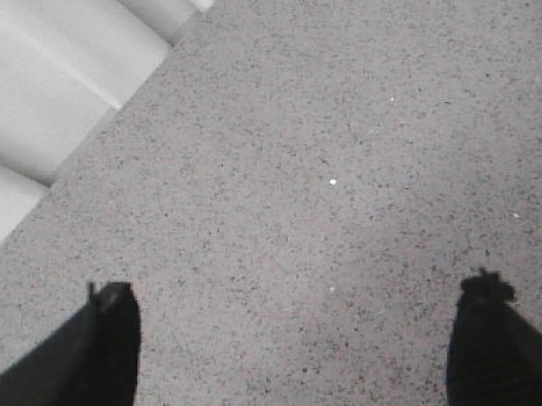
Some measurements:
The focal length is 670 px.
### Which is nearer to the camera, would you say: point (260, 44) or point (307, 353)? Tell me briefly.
Point (307, 353), by the look of it.

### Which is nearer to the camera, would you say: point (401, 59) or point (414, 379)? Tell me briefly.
Point (414, 379), by the look of it.

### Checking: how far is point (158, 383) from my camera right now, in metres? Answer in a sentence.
That's 0.468 m.

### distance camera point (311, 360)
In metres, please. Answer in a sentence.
It's about 0.429 m away.

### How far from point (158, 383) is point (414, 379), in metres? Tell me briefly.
Best guess: 0.174 m.

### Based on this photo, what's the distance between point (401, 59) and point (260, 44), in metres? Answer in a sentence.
It's about 0.120 m.

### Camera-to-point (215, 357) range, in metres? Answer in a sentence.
That's 0.457 m.

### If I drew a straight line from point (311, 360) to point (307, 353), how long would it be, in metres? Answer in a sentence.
My estimate is 0.005 m.

